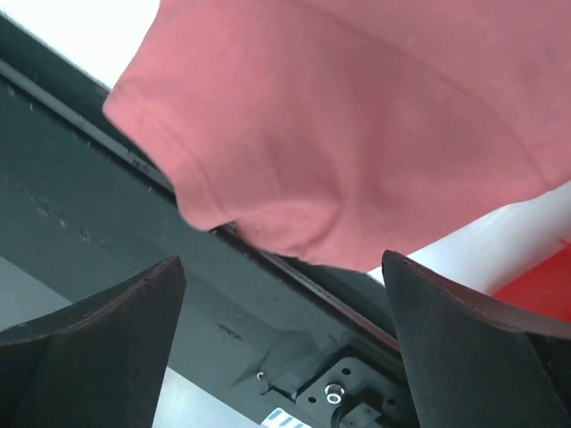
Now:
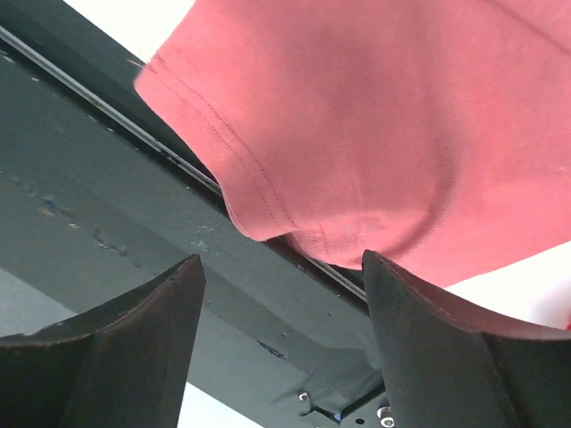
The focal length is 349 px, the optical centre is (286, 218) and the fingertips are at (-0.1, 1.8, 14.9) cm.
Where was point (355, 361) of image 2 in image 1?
[303, 342]
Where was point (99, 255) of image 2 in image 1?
[84, 248]
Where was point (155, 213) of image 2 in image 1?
[127, 211]
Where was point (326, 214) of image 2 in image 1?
[252, 206]
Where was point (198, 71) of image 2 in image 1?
[149, 95]
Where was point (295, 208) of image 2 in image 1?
[227, 202]
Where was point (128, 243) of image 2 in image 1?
[106, 238]
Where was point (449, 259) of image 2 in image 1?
[364, 243]
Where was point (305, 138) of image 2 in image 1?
[234, 145]
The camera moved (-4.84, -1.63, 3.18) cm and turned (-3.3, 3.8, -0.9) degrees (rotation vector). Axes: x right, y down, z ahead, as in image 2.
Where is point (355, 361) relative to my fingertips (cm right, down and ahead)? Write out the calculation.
Match in image 1: (303, 342)
Lens distortion: small
Without the rotation = (303, 342) rotated by (3.3, -3.8, 0.9) degrees = (278, 320)
Parallax in x = 278 − 355 = -77 px
Pixels from centre = 278 − 286 = -8 px
Depth = (focal length × move right − pixels from centre × move ahead) / parallax = (349 × (-4.84) − (-8) × 3.18) / (-77) = (-1689.16 − (-25.44)) / (-77) = -1663.72 / (-77) = 21.6 cm
Right of the camera = (x − centre x) × depth / focal length = (355 − 286) × 21.6 / 349 = 4.3 cm
Down from the camera = (y − centre y) × depth / focal length = (361 − 218) × 21.6 / 349 = 8.9 cm
Offset = (right, down, depth) − fingertips = (4.3, 8.9, 21.6) − (-0.1, 1.8, 14.9) = (4.4, 7.1, 6.7) cm
Between the fingers? no
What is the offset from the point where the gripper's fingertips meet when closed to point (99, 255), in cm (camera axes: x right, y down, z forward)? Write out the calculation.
Match in image 1: (84, 248)
Lens distortion: small
Without the rotation = (84, 248) rotated by (3.3, -3.8, 0.9) degrees = (52, 225)
Parallax in x = 52 − 99 = -47 px
Pixels from centre = 52 − 286 = -234 px
Depth = (focal length × move right − pixels from centre × move ahead) / parallax = (349 × (-4.84) − (-234) × 3.18) / (-47) = (-1689.16 − (-744.12)) / (-47) = -945.04 / (-47) = 20.1 cm
Right of the camera = (x − centre x) × depth / focal length = (99 − 286) × 20.1 / 349 = -10.8 cm
Down from the camera = (y − centre y) × depth / focal length = (255 − 218) × 20.1 / 349 = 2.1 cm
Offset = (right, down, depth) − fingertips = (-10.8, 2.1, 20.1) − (-0.1, 1.8, 14.9) = (-10.7, 0.3, 5.2) cm
Between the fingers? no
